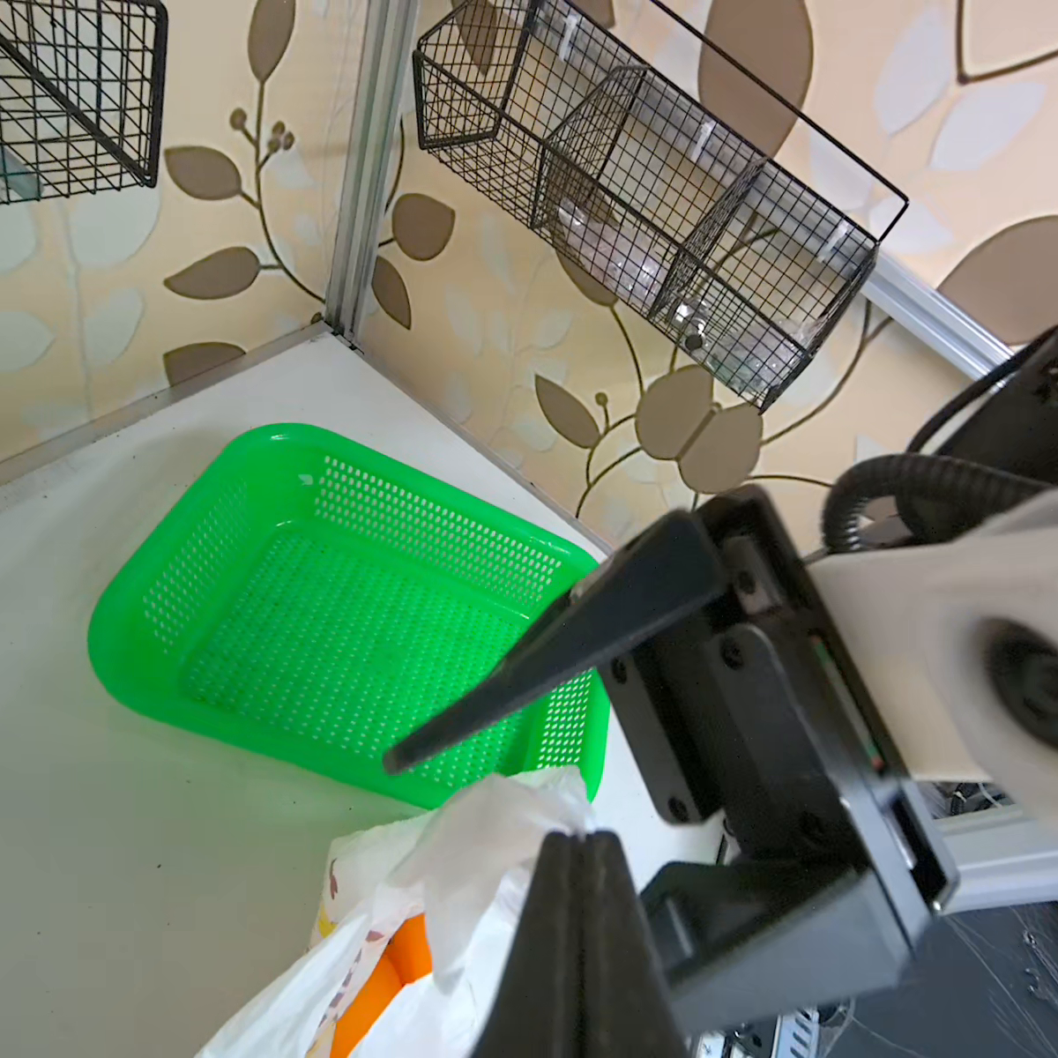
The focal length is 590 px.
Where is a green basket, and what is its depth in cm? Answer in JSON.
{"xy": [330, 589], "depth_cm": 55.8}
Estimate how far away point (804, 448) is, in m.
0.639
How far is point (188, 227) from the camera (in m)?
0.537
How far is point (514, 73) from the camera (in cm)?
52.2
